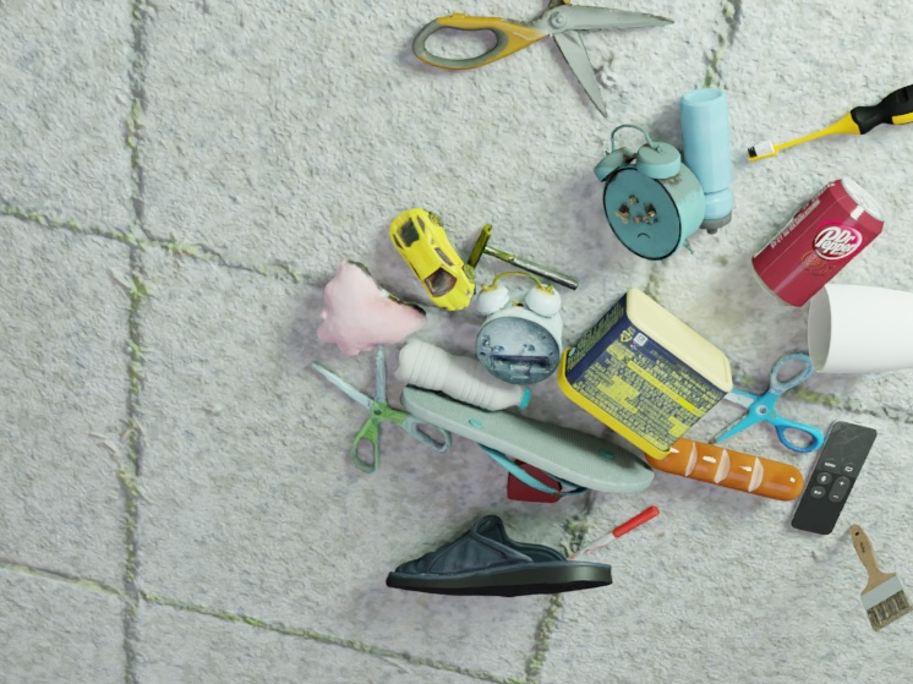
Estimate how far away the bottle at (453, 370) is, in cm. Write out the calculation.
Edges: (397, 357), (529, 399)
Physical size parallel to the image plane ≈ 13.8 cm
Size in the image = √((529 - 397)² + (399 - 357)²) = 139 px
Focal length ≈ 1120 px
Depth = focal length × physical size / size in the image = 1120 × 13.8 / 139 = 111.2 cm
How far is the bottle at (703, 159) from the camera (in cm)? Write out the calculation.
Edges: (704, 87), (712, 231)
Physical size parallel to the image plane ≈ 12.5 cm
Size in the image = √((712 - 704)² + (231 - 87)²) = 144 px
Depth = focal length × physical size / size in the image = 1120 × 12.5 / 144 = 97.2 cm
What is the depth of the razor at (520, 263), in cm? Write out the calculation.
Edges: (482, 227), (577, 289)
Physical size parallel to the image plane ≈ 10.7 cm
Size in the image = √((577 - 482)² + (289 - 227)²) = 113 px
Depth = focal length × physical size / size in the image = 1120 × 10.7 / 113 = 106.1 cm
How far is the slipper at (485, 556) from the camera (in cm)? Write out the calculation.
Edges: (388, 575), (611, 582)
Physical size parallel to the image plane ≈ 24.4 cm
Size in the image = √((611 - 388)² + (582 - 575)²) = 223 px
Depth = focal length × physical size / size in the image = 1120 × 24.4 / 223 = 122.5 cm
